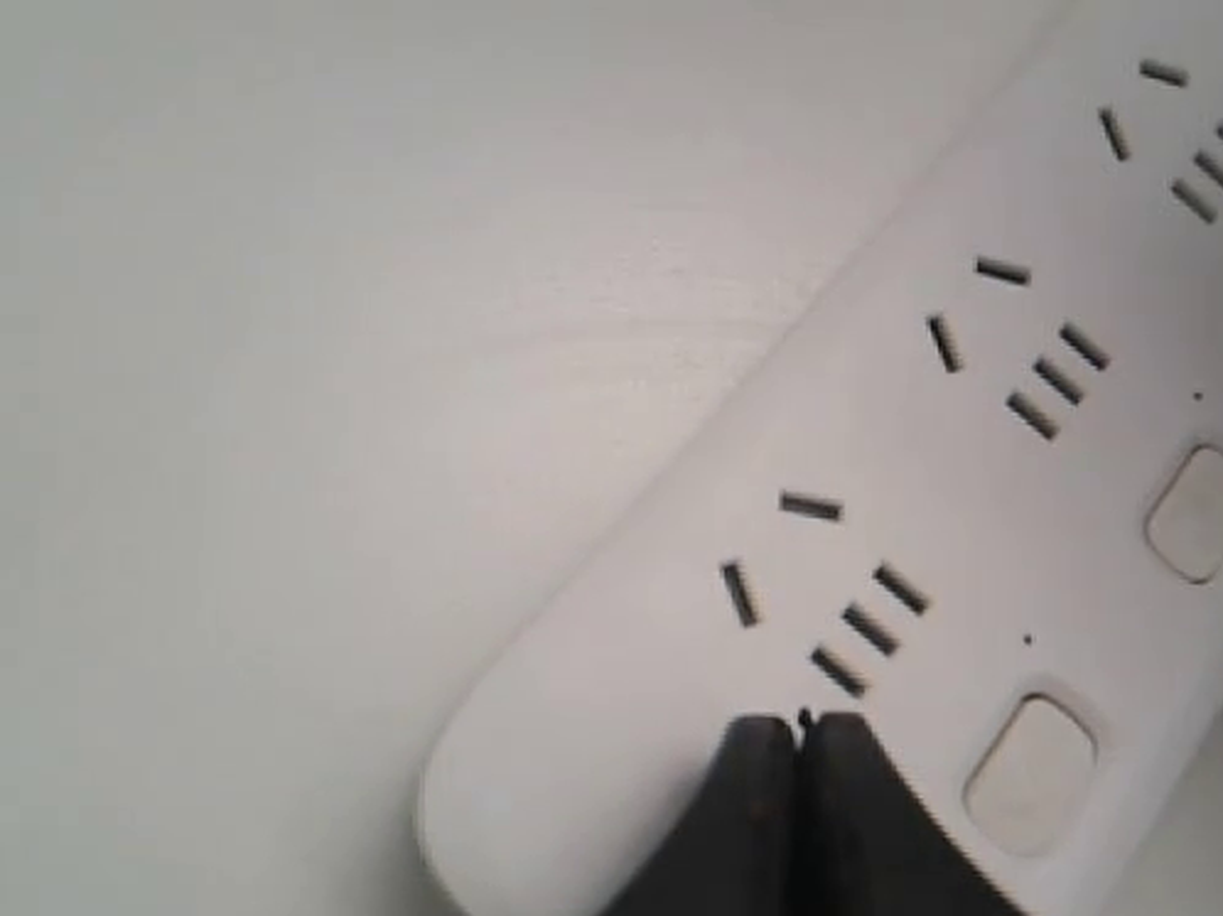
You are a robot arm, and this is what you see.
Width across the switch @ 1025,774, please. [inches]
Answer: approximately 0.5 inches
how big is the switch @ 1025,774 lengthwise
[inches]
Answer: approximately 0.7 inches
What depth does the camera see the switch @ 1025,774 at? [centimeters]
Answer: approximately 14.4 centimeters
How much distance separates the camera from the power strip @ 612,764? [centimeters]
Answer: approximately 12.9 centimeters
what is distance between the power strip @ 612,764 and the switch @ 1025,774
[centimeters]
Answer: approximately 4.9 centimeters
